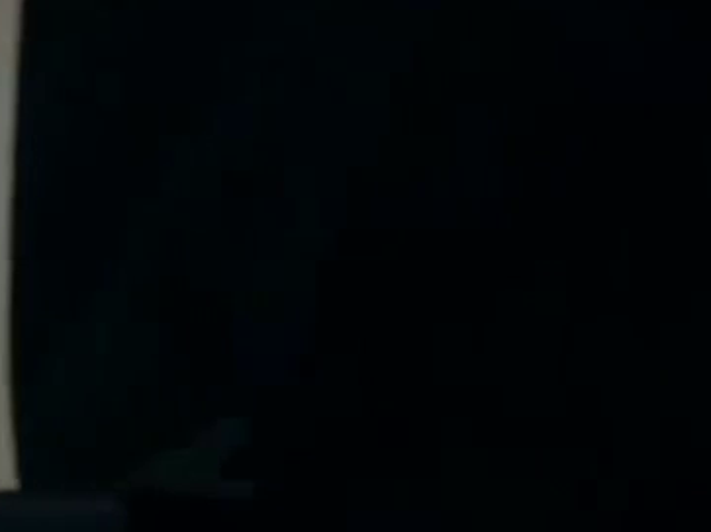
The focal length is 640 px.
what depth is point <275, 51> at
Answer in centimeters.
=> 11.8 cm
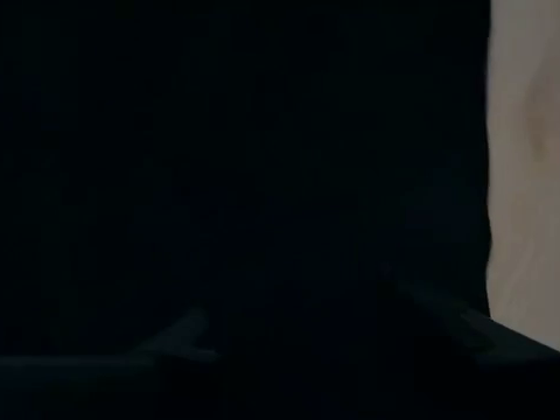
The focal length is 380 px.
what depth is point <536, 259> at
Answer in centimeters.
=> 22.1 cm
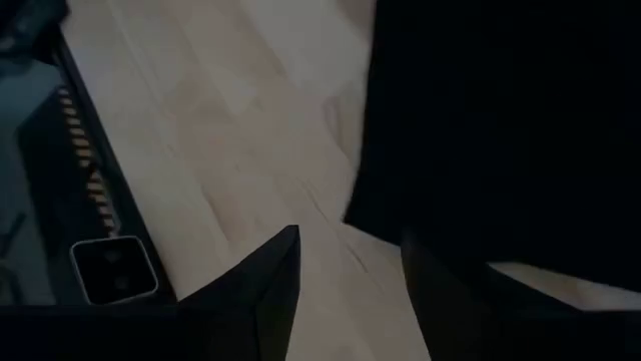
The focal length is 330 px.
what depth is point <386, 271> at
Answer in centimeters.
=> 16.8 cm
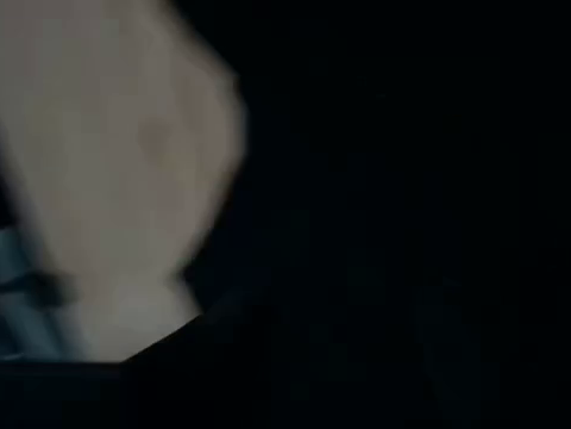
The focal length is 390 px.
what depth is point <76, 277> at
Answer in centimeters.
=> 31.2 cm
